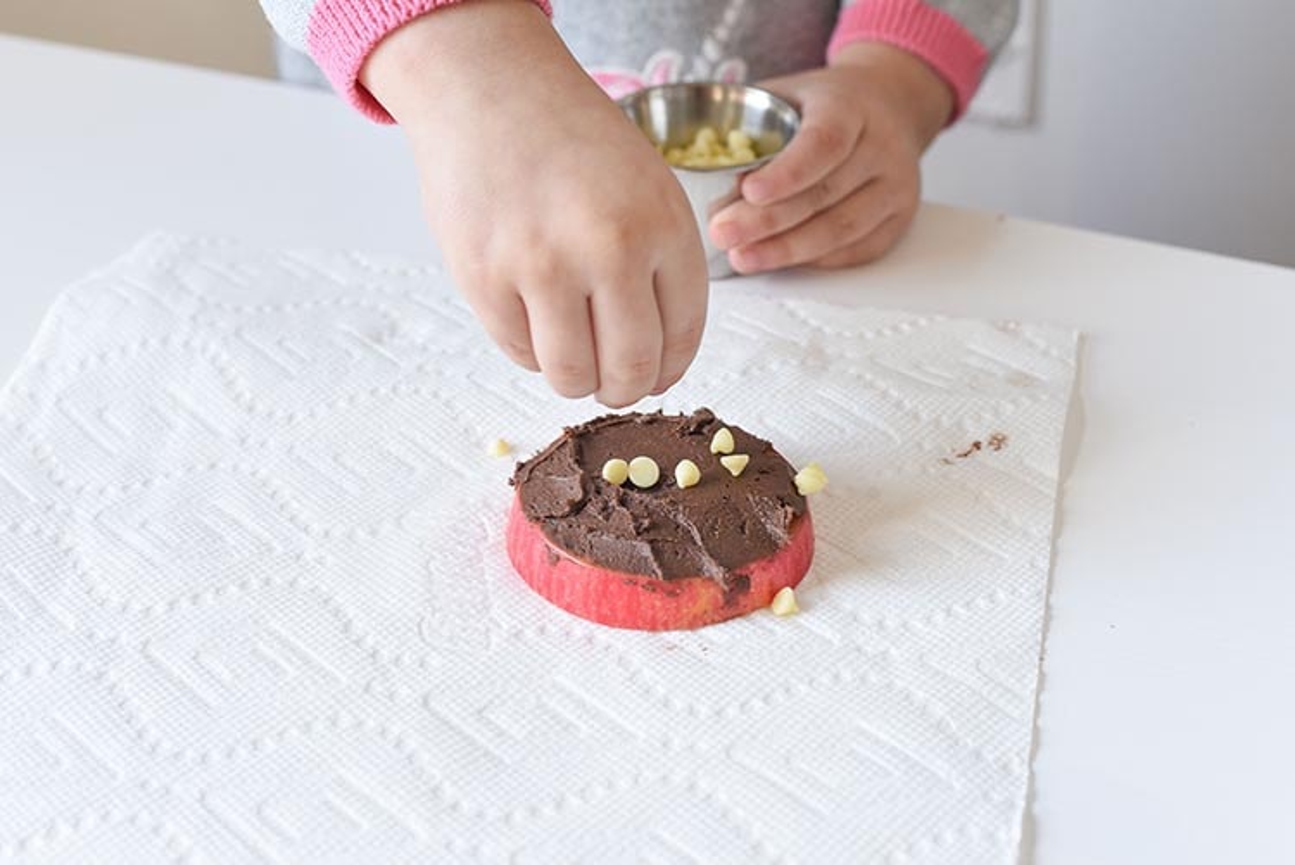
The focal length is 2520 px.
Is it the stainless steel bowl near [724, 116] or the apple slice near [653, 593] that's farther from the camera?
stainless steel bowl
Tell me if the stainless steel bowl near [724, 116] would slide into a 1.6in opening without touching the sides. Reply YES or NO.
NO
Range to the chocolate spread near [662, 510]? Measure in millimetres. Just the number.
620
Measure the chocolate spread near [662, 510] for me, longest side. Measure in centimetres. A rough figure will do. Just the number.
7
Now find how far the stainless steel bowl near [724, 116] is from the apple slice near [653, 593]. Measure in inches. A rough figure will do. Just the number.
8
